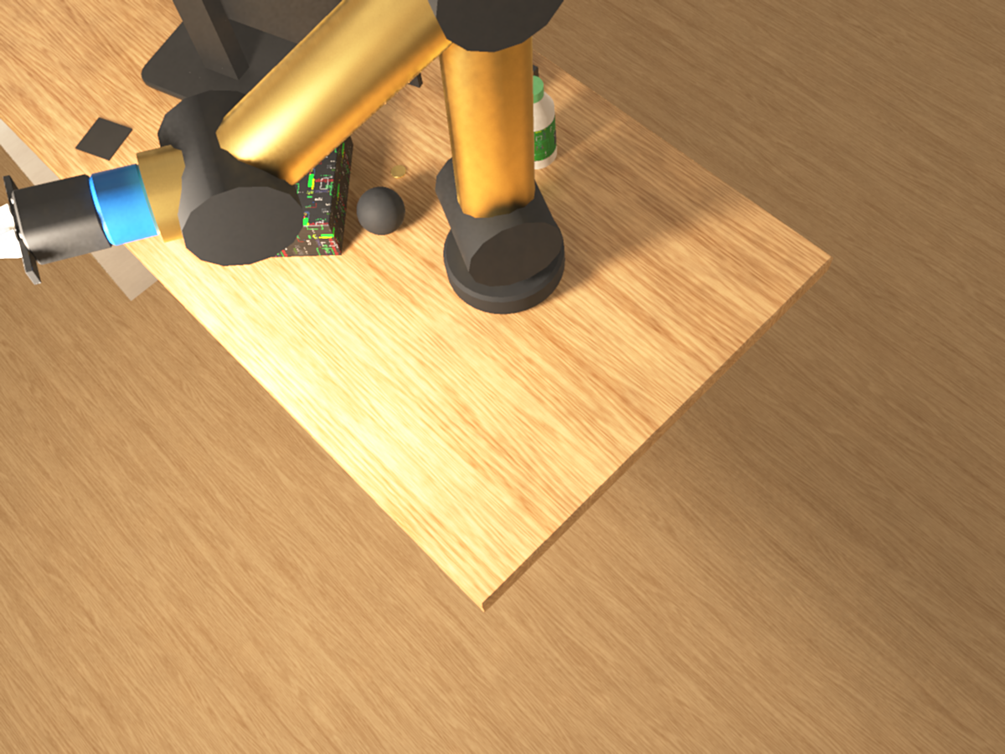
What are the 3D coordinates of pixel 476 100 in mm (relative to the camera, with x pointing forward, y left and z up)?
(847, 22, 238)

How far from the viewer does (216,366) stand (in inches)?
78.80

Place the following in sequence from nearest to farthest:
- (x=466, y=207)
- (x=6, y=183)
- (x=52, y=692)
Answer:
(x=6, y=183) → (x=466, y=207) → (x=52, y=692)

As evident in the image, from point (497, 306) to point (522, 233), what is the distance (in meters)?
0.119

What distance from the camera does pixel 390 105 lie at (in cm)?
126.6

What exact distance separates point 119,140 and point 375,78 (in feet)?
2.088

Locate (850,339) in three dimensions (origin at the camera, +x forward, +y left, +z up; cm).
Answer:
(190.4, -67.1, 7.2)

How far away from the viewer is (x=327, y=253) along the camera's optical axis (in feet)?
3.826

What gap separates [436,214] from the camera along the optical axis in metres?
1.185

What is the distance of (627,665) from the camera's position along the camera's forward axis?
5.487 feet

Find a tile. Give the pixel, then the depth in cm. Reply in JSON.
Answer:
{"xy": [104, 138], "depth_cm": 128.0}

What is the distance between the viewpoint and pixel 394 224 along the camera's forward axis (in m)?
1.146

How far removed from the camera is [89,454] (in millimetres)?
1939

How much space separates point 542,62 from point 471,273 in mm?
395

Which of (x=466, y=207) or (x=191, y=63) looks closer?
(x=466, y=207)

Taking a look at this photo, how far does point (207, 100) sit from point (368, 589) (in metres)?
1.105

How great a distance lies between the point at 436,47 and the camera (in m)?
0.777

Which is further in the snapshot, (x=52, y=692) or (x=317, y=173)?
(x=52, y=692)
